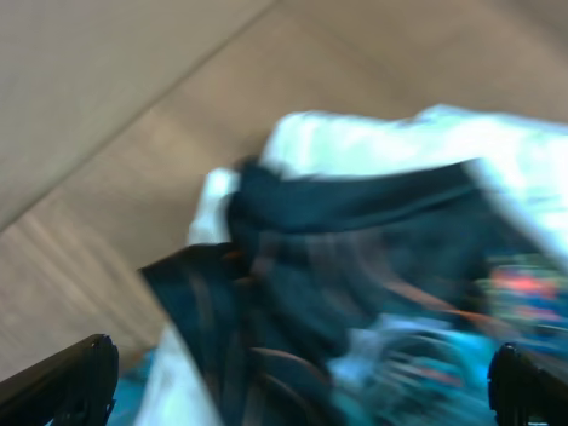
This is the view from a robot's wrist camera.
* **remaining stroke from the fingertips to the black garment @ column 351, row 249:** 12 cm
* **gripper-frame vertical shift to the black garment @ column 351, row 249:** Down 4 cm
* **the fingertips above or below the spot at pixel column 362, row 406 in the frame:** Above
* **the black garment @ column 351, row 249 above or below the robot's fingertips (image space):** Above
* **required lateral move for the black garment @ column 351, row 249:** Right
